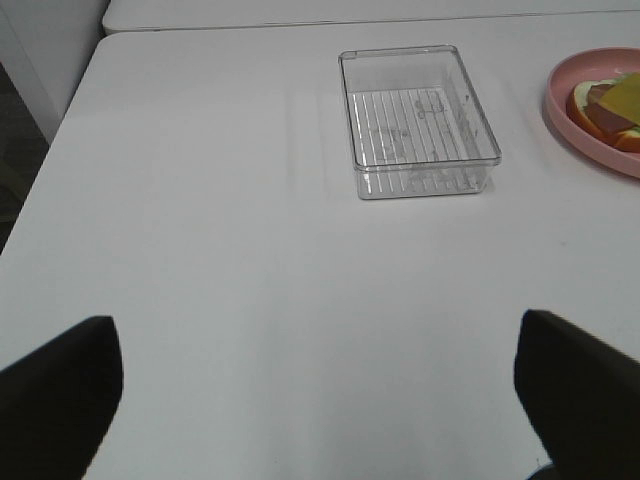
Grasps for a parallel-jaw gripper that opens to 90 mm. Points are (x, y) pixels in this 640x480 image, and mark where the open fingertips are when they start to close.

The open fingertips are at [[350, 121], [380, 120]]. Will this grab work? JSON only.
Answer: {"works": false, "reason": "too_narrow"}

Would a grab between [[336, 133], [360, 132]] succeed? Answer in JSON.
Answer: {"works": true}

